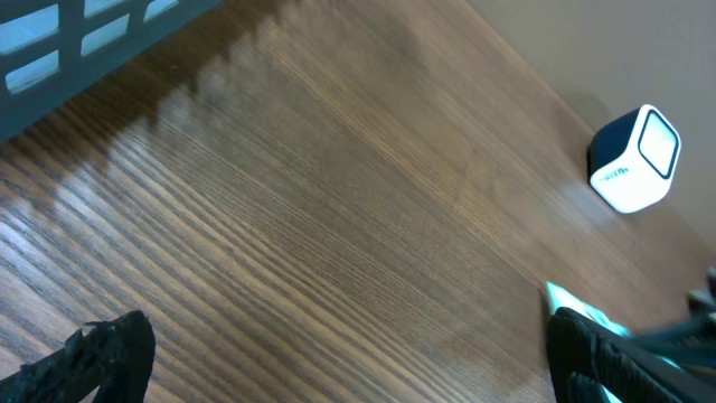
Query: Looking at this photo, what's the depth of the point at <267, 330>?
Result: 19.1 cm
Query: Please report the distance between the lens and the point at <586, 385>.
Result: 7.4 cm
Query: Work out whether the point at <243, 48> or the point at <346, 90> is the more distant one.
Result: the point at <346, 90>
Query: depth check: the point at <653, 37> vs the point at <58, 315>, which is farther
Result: the point at <653, 37>
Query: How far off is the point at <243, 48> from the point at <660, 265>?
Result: 60.7 cm
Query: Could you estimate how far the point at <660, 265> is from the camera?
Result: 51.3 cm
